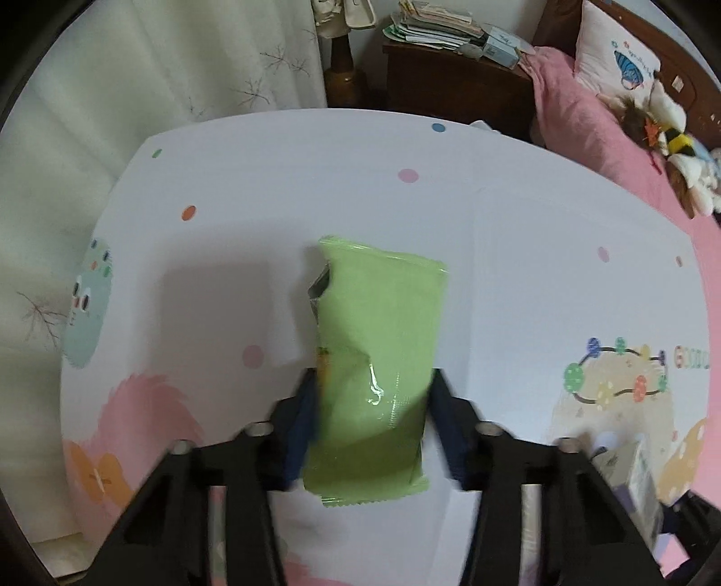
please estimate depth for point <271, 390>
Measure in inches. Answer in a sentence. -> From the lens, point <271, 390> is about 6.0 in away.
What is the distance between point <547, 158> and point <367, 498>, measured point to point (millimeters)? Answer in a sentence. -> The actual distance between point <547, 158> and point <367, 498> is close to 311 mm.
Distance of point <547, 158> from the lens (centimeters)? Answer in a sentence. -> From where the picture was taken, point <547, 158> is about 20.3 cm away.
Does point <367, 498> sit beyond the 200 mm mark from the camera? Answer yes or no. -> no
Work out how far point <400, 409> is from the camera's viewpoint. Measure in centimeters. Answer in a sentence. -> In camera coordinates, point <400, 409> has a depth of 10.6 cm.
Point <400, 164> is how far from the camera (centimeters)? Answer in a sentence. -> From where the picture was taken, point <400, 164> is about 19.5 cm away.
